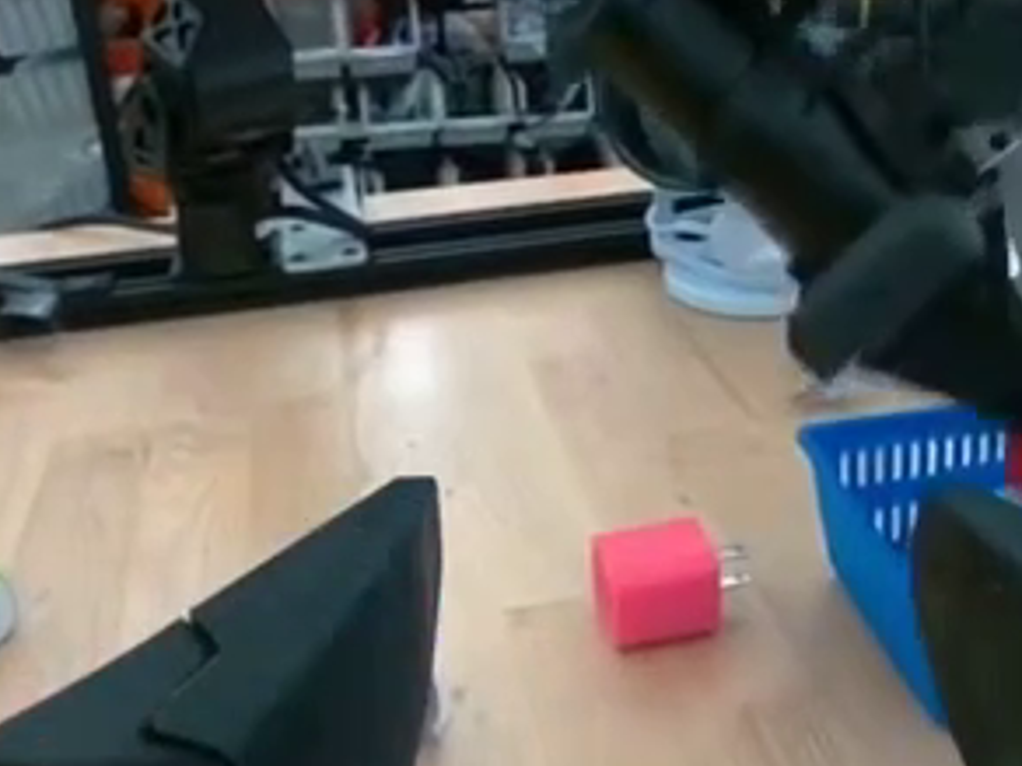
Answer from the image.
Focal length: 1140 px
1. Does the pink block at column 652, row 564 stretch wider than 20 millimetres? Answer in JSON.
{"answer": true}
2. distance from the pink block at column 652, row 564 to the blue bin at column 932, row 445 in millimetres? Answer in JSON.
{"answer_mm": 119}
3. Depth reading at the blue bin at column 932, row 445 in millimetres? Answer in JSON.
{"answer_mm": 425}
